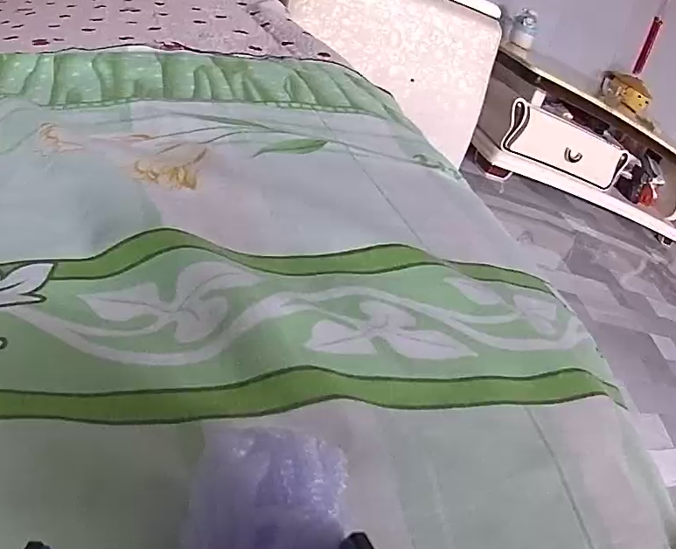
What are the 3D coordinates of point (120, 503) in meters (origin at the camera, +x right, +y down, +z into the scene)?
(-0.065, 0.069, 0.142)

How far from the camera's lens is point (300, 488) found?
0.13 m

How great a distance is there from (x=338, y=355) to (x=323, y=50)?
21.01 inches

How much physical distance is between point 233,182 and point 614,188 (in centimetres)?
235.1

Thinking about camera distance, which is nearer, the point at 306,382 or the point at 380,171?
the point at 306,382

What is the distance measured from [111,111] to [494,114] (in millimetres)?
1758

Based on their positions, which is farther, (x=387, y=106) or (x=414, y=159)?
(x=387, y=106)

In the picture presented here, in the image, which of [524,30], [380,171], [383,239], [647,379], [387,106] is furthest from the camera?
[524,30]

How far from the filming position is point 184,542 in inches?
4.80

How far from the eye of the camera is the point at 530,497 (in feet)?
0.62

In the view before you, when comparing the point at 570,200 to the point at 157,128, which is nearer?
the point at 157,128

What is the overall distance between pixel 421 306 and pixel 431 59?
945 mm

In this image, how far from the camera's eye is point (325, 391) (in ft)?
0.64

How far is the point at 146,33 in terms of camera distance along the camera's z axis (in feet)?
1.95

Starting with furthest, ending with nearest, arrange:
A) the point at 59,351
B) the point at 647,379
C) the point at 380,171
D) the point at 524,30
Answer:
the point at 524,30 > the point at 647,379 > the point at 380,171 > the point at 59,351

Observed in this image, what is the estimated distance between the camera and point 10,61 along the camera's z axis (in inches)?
16.35

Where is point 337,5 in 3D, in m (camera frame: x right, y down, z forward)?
(0.031, -0.520, 0.949)

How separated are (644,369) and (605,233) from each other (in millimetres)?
845

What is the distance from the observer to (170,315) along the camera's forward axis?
208 millimetres

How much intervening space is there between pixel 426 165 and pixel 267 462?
0.32m

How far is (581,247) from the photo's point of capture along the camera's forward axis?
1.77m

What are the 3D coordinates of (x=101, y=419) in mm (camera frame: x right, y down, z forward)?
(-79, 48, 164)

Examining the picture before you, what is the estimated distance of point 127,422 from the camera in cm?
16.6
